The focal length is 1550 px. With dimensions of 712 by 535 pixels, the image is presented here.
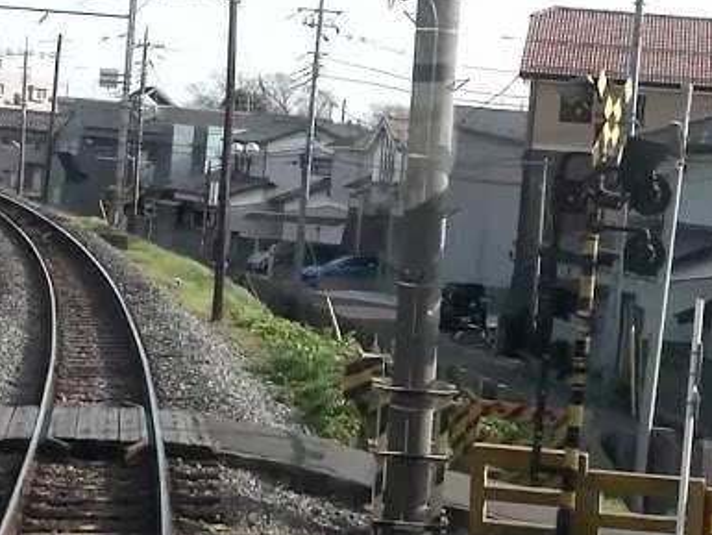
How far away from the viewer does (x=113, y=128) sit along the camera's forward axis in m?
77.4

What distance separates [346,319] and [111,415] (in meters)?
21.2

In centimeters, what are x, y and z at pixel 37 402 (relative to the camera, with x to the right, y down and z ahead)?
(-276, 117, 1337)

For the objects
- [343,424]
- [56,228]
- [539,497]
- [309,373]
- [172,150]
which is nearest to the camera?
[539,497]

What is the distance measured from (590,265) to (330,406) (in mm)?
6805

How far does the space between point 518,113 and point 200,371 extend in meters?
42.3

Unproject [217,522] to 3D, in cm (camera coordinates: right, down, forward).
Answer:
(-78, 144, 869)

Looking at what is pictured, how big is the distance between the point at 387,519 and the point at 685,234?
82.3ft

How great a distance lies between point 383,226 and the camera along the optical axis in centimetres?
5406

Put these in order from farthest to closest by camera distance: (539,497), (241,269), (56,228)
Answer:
(241,269) → (56,228) → (539,497)

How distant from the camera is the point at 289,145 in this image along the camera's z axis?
215 feet

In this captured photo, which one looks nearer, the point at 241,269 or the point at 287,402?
the point at 287,402

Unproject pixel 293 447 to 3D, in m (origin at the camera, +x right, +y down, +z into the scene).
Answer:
(-0.46, 1.31, 11.27)

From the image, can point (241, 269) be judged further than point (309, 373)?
Yes

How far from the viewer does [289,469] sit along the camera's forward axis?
34.2ft

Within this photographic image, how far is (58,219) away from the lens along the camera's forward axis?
44819mm

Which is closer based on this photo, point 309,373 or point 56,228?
point 309,373

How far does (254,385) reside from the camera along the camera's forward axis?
53.0 feet

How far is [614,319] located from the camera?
26.1m

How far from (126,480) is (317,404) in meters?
5.54

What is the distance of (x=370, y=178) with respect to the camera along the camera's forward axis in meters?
53.6

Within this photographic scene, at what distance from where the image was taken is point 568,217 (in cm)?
879

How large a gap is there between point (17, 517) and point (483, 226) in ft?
125
